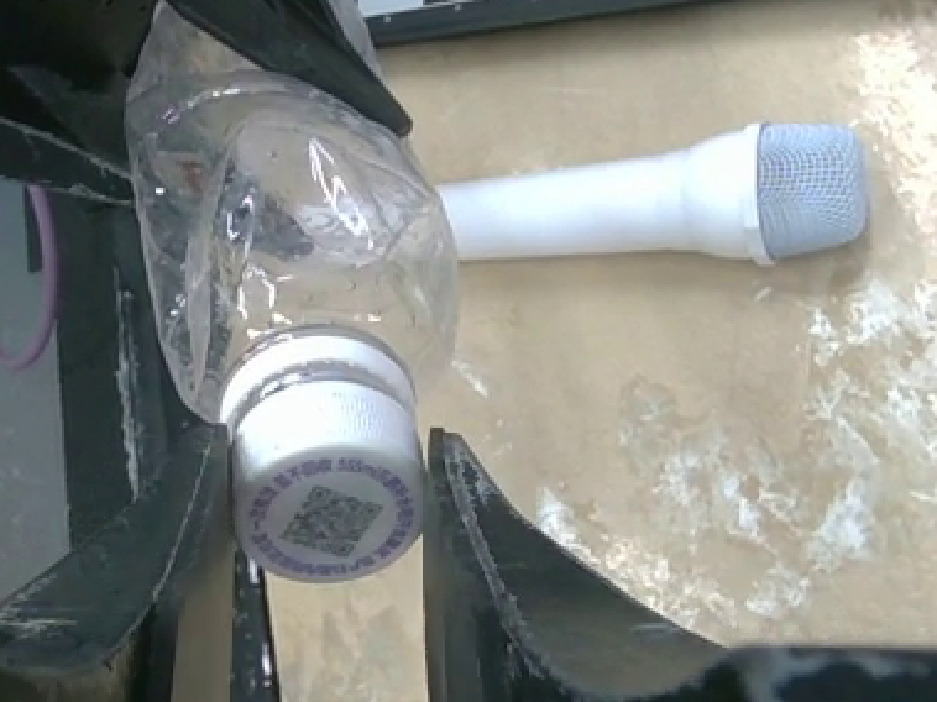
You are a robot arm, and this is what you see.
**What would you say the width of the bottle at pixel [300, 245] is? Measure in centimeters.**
5.9 cm

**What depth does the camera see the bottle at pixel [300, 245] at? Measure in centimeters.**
16.4 cm

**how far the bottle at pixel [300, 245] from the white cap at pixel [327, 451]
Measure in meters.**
0.045 m

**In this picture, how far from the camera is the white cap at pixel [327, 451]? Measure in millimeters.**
131 mm

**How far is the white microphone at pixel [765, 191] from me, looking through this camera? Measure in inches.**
12.4 in

